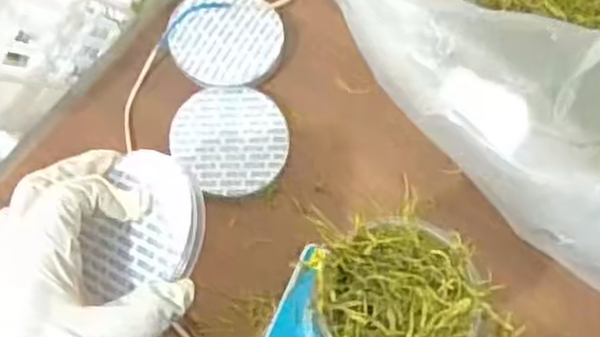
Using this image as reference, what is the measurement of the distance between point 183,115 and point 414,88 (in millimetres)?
163

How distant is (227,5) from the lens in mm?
564

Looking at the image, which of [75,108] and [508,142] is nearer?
[508,142]

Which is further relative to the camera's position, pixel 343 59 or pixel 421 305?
pixel 343 59

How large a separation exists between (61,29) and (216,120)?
12.4 centimetres

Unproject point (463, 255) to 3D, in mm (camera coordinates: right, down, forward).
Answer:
(83, 44, 386)

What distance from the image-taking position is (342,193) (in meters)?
0.54

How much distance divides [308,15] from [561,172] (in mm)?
220

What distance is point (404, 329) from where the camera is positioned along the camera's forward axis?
0.36 metres

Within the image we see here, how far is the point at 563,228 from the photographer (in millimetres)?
495

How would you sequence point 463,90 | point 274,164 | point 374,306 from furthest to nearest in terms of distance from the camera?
point 274,164 → point 463,90 → point 374,306

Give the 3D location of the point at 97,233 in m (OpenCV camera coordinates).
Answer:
(-0.109, 0.035, 0.400)

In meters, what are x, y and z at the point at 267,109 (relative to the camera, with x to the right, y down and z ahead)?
(-0.024, -0.042, 0.545)

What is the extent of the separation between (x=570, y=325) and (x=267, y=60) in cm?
27.9

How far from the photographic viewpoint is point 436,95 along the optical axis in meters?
0.48

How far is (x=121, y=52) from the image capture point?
568mm

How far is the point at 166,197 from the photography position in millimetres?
380

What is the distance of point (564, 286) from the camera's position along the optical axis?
51.8cm

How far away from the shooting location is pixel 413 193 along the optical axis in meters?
0.54

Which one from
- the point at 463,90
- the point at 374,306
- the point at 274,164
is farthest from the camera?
the point at 274,164

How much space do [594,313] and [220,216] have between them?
0.26 metres

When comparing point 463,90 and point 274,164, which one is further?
point 274,164

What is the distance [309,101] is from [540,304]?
216 millimetres
